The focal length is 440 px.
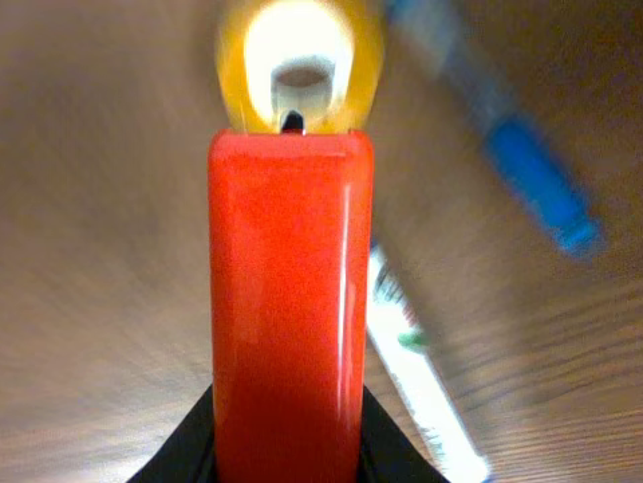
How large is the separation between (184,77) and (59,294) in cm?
10.8

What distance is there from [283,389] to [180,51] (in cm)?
15.3

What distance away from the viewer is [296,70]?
16.5cm

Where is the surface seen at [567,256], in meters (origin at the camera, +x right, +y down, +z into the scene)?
(0.092, 0.006, 0.168)

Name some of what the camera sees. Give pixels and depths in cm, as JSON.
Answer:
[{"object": "yellow tape roll", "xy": [362, 67], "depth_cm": 15.2}, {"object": "white marker", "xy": [419, 362], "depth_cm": 16.0}, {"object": "blue pen", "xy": [533, 176], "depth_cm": 15.7}, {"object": "upright red block", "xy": [290, 270], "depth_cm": 5.7}]

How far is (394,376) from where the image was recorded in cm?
16.7

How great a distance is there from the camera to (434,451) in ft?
0.55

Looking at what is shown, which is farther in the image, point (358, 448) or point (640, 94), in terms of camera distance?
point (640, 94)

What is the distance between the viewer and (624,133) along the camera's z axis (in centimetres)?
16.3

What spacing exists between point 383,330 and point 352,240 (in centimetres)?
11.0

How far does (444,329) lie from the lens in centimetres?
17.4

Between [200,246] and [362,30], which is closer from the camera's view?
[362,30]

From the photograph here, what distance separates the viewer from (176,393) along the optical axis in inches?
7.21

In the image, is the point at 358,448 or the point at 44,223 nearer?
the point at 358,448

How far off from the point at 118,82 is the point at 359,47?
98mm

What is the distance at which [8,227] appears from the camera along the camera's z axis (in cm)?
18.1

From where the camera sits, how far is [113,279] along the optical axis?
180 millimetres

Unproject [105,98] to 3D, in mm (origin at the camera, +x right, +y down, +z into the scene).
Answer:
(-89, -59, 172)
